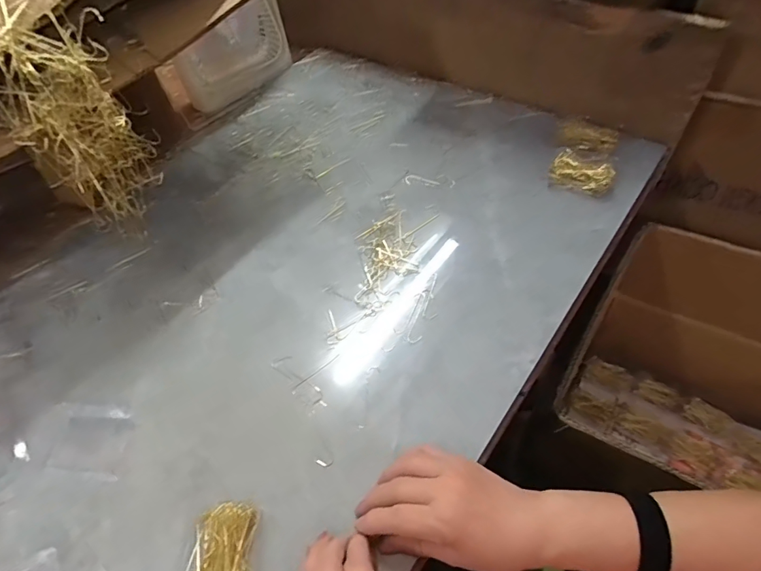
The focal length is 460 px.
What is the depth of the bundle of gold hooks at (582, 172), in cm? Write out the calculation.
Edge pixels: (551, 163), (612, 184)
Real span ≈ 7.9 cm
Span in the image = √((612 - 551)² + (184 - 163)²) = 65 px
Depth = focal length × real span / span in the image = 460 × 7.9 / 65 = 55.9 cm
